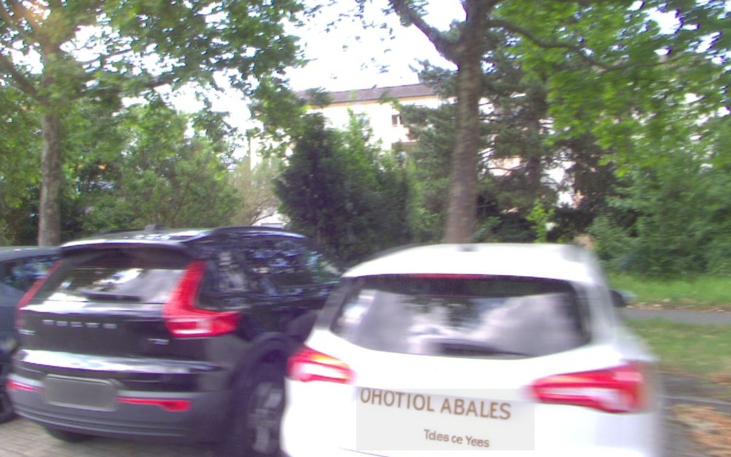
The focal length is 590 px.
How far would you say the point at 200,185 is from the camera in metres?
21.3

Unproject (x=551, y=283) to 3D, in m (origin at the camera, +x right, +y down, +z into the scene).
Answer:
(0.80, 0.23, 2.66)

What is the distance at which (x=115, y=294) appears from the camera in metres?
3.42

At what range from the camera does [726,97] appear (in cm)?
1101

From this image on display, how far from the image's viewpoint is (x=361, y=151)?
18.6 meters

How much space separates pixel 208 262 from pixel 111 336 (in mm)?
753

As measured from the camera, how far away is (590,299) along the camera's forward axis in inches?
103

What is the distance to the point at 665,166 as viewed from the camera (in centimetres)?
1723

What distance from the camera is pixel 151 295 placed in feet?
11.1

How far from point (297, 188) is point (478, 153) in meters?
7.09

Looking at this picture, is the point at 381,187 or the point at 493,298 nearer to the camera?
the point at 493,298

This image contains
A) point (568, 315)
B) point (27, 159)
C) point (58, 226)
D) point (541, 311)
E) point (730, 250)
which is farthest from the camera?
point (27, 159)

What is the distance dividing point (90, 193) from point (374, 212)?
96.9 ft

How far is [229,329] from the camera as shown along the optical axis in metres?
3.58

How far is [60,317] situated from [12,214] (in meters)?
32.9

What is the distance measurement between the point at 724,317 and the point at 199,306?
1187cm

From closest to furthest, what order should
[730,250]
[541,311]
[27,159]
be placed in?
1. [541,311]
2. [730,250]
3. [27,159]

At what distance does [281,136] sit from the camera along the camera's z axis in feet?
59.7

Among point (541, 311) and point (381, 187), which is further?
point (381, 187)

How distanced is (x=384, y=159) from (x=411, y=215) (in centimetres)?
390

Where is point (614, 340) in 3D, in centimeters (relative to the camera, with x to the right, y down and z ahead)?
(103, 45, 256)

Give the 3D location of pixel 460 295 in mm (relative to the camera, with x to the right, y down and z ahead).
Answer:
(422, 295, 2717)
